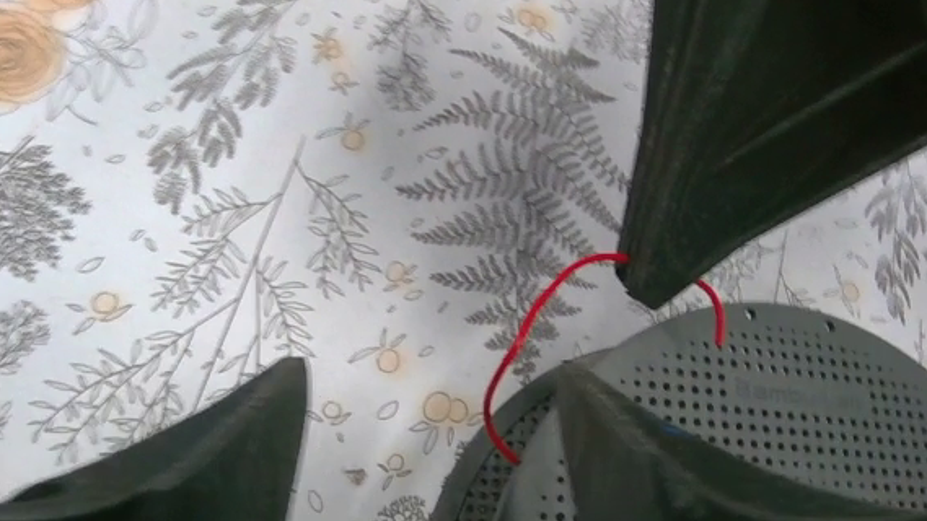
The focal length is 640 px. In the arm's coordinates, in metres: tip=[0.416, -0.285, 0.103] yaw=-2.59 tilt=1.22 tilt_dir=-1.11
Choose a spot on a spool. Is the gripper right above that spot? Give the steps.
Spool: at (843, 391)
Going straight down, the gripper lands at: (378, 422)
Gap right in the image ≈ 0.134 m
Gap up in the image ≈ 0.006 m
Image right, in the arm's axes = (cos(yaw), sin(yaw)) = (cos(-2.59), sin(-2.59)) = (-0.852, -0.524)
Image up, in the arm's axes = (-sin(yaw), cos(yaw)) = (0.524, -0.852)
Move = gap right × image right + gap up × image up = 0.134 × (-0.852, -0.524) + 0.006 × (0.524, -0.852) = (-0.111, -0.075) m
Target = tip + move = (0.416, -0.285) + (-0.111, -0.075) = (0.305, -0.360) m
Distance to move = √((-0.111)² + (-0.075)²) = 0.134 m
Lined up (within 0.02 m)? 0.134 ≥ 0.02, so no
